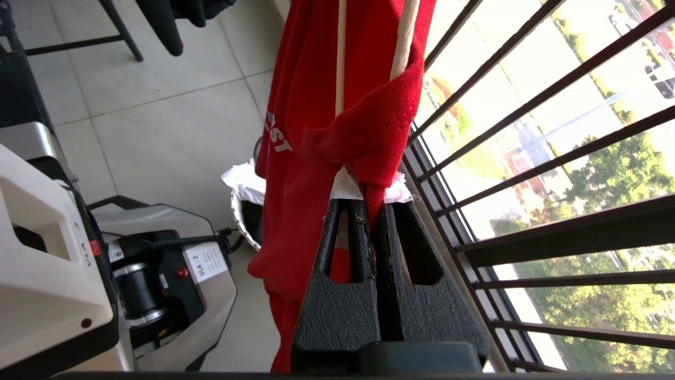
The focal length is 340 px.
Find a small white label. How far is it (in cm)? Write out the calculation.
Pixel: (207, 265)
Edge pixels: (199, 244), (211, 277)
Apparent size = √((211 − 199)² + (277 − 244)²) = 35 px
Actual size ≈ 10.0 cm
Distance = focal length × actual size ÷ apparent size = 340 × 10.0 ÷ 35 = 97.1 cm
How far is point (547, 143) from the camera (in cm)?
71.9
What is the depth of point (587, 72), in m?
0.580
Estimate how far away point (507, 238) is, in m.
0.896
